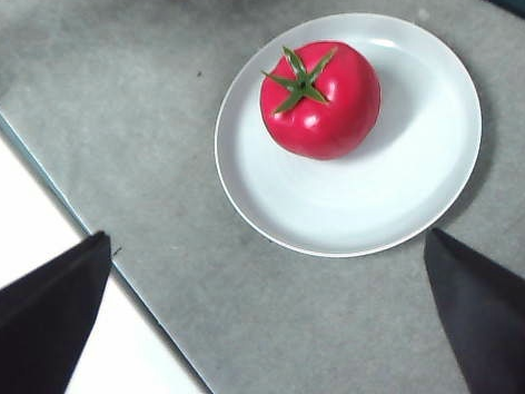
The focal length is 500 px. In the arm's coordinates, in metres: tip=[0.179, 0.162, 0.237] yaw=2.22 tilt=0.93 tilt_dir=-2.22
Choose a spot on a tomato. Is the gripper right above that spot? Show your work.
Tomato: at (320, 98)
Spot straight below the gripper: (389, 344)
Error right in the picture ~ -0.017 m
Error up in the picture ~ 0.131 m
Picture right, in the arm's axes = (cos(yaw), sin(yaw)) = (cos(2.22), sin(2.22)) = (-0.605, 0.797)
Picture up, in the arm's axes = (-sin(yaw), cos(yaw)) = (-0.797, -0.605)
Move = error right * picture right + error up * picture up = -0.017 * (-0.605, 0.797) + 0.131 * (-0.797, -0.605) = (-0.094, -0.093) m
New position = tip + move = (0.179, 0.162) + (-0.094, -0.093) = (0.085, 0.069) m
Distance to move = sqrt((-0.094)**2 + (-0.093)**2) = 0.132 m
Lined up (within 0.02 m)? 0.132 >= 0.02, so no
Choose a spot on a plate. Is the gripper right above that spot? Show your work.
Plate: at (393, 183)
Spot straight below the gripper: (389, 344)
Error right in the picture ~ 0.014 m
Error up in the picture ~ 0.098 m
Picture right, in the arm's axes = (cos(yaw), sin(yaw)) = (cos(2.22), sin(2.22)) = (-0.605, 0.797)
Picture up, in the arm's axes = (-sin(yaw), cos(yaw)) = (-0.797, -0.605)
Move = error right * picture right + error up * picture up = 0.014 * (-0.605, 0.797) + 0.098 * (-0.797, -0.605) = (-0.087, -0.048) m
New position = tip + move = (0.179, 0.162) + (-0.087, -0.048) = (0.092, 0.114) m
Distance to move = sqrt((-0.087)**2 + (-0.048)**2) = 0.099 m
Lined up (within 0.02 m)? 0.099 >= 0.02, so no
